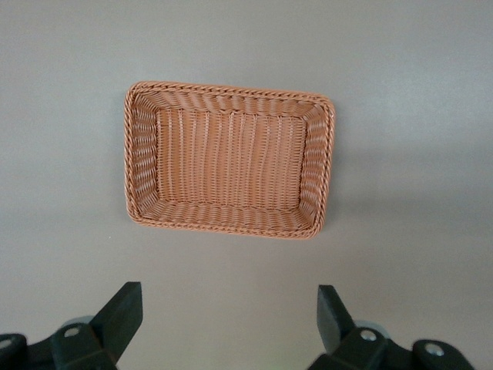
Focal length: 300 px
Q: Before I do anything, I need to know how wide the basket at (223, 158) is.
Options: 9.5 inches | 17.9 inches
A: 9.5 inches
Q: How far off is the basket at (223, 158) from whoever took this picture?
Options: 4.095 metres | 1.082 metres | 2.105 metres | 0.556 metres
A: 0.556 metres
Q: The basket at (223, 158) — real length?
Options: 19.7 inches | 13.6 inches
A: 13.6 inches
